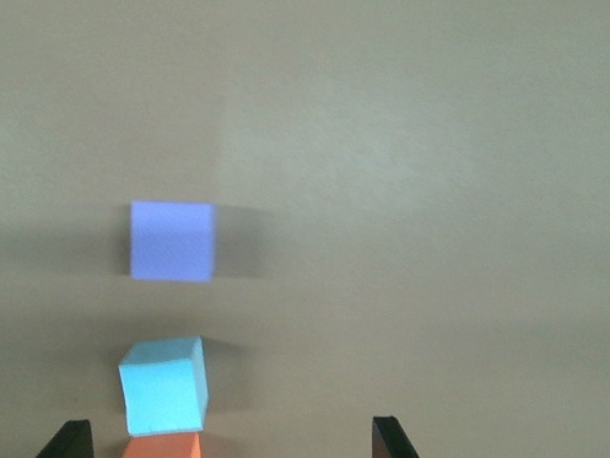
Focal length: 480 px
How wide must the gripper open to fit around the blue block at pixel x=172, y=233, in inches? Around 2.5 inches.
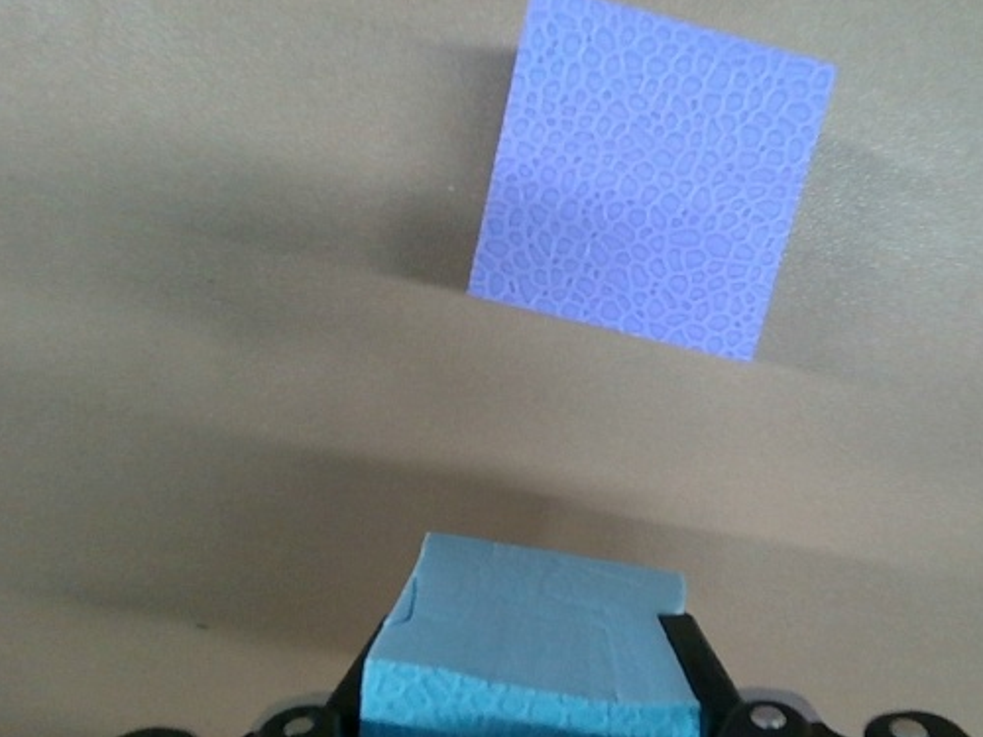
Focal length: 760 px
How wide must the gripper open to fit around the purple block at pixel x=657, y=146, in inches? Around 2.2 inches.
